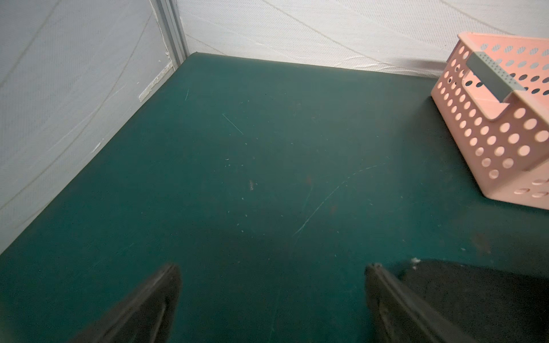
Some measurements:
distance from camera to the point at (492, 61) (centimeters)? 19.6cm
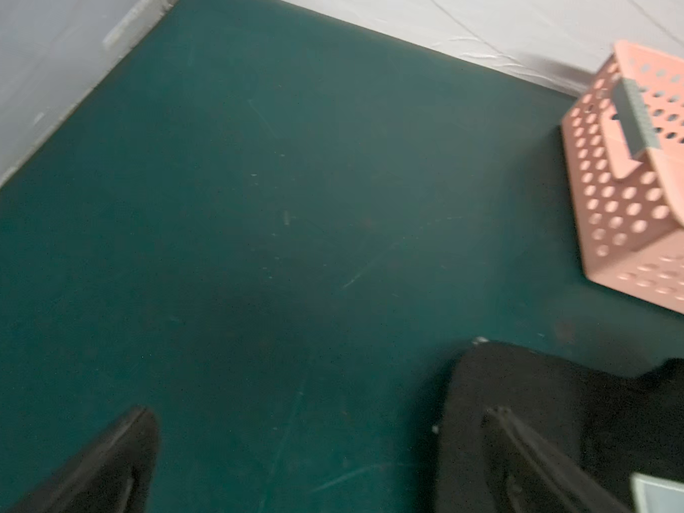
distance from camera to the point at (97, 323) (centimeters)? 18.9cm
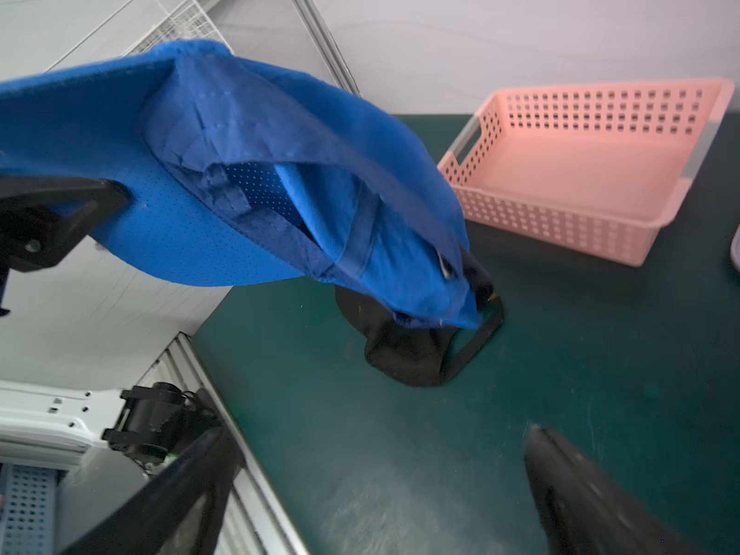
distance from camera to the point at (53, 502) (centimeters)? 64.5cm
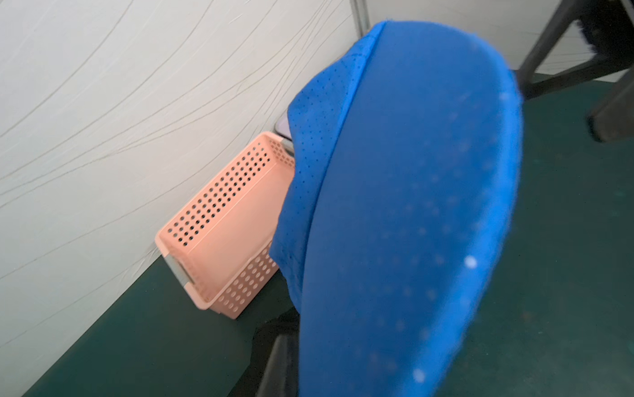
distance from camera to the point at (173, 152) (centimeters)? 58.3cm
